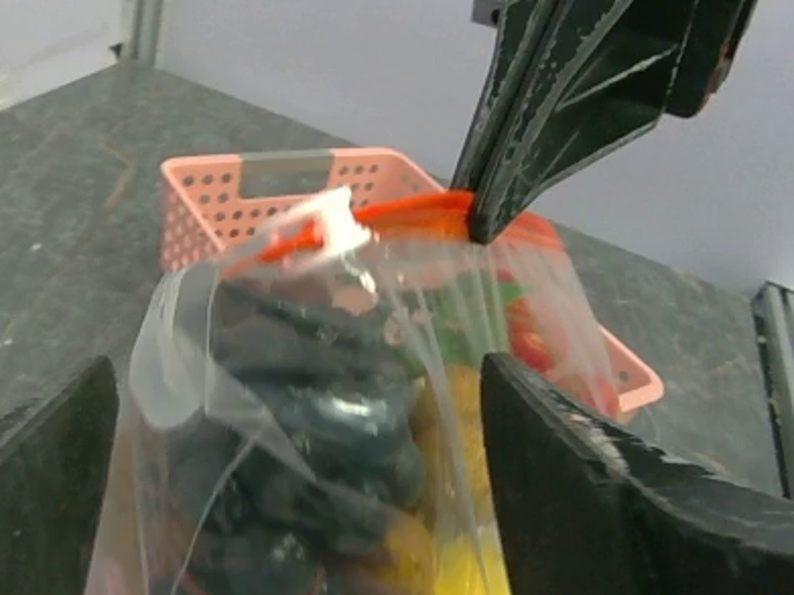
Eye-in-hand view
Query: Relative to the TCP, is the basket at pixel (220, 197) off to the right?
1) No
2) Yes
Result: 1)
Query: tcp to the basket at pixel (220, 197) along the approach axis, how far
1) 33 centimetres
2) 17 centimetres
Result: 1)
